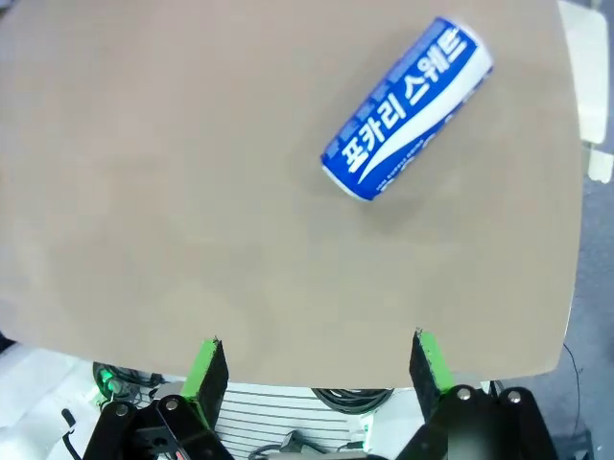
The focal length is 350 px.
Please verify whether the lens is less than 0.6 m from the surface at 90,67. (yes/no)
yes
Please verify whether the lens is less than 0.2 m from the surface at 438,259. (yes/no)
no
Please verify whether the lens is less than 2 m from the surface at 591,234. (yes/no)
yes
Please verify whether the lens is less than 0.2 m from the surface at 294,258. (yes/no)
no
